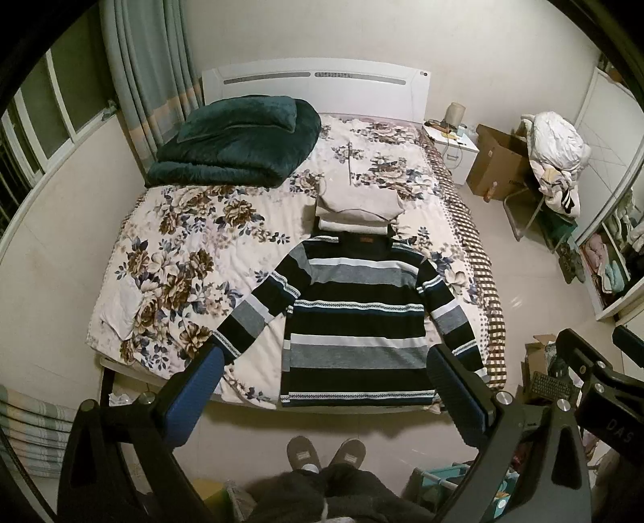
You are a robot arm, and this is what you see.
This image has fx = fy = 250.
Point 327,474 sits 71.1 cm from the camera.
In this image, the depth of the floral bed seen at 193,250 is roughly 89.1 cm.
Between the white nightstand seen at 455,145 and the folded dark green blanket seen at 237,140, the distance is 155.9 cm.
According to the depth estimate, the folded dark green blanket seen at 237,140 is 105.1 cm from the camera.
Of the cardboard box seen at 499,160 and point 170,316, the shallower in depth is point 170,316.
